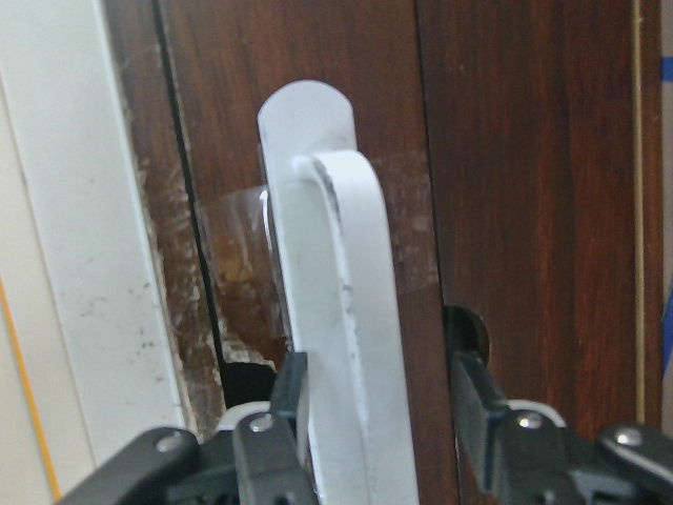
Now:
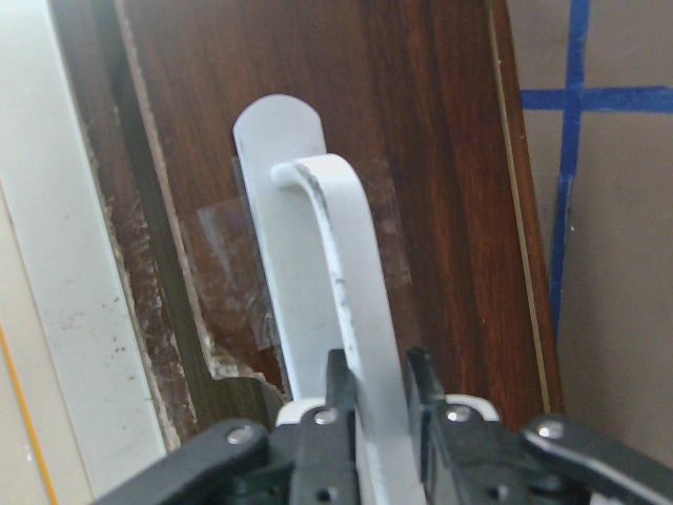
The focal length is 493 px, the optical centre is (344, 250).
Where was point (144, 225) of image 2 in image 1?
[184, 198]
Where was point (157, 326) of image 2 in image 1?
[191, 322]
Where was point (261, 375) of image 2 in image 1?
moved
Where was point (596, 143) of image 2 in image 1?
out of view
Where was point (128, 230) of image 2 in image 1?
[164, 203]
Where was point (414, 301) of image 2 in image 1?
[501, 312]
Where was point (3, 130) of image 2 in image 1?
[19, 67]
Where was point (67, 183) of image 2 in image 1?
[94, 139]
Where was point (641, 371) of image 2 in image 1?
out of view
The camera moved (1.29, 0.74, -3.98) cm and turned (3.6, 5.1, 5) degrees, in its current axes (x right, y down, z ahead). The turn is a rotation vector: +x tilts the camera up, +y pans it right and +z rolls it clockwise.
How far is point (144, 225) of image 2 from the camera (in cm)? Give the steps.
In image 1: (184, 198)
Lens distortion: small
Corrected for the turn = (184, 198) rotated by (-3.6, -5.1, -5) degrees = (132, 244)
Shift in y = 244 - 225 = 19 px
Pixels from centre = 244 - 250 = -6 px
Depth = (focal length × move down - pixels from centre × move ahead) / shift = (493 × 0.74 - (-6) × (-3.98)) / 19 = (364.82 - 23.88) / 19 = 340.94 / 19 = 17.9 cm
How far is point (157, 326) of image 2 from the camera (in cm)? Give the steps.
In image 1: (191, 322)
Lens distortion: small
Corrected for the turn = (191, 322) rotated by (-3.6, -5.1, -5) degrees = (148, 373)
Shift in y = 373 - 326 = 47 px
Pixels from centre = 373 - 250 = 123 px
Depth = (focal length × move down - pixels from centre × move ahead) / shift = (493 × 0.74 - 123 × (-3.98)) / 47 = (364.82 - (-489.54)) / 47 = 854.36 / 47 = 18.2 cm
